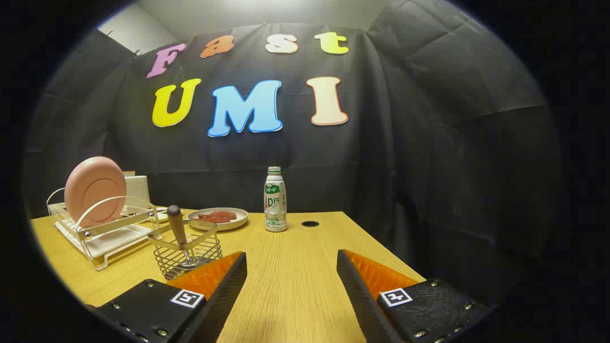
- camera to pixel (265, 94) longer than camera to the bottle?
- Yes
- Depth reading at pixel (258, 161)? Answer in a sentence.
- Pixel (258, 161) sits about 76.2 centimeters away.
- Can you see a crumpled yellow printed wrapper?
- No
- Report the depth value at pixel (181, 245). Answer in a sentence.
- I'd estimate 16.9 centimeters.
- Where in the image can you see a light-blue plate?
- I can't spot any light-blue plate.
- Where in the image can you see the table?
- (310, 225)
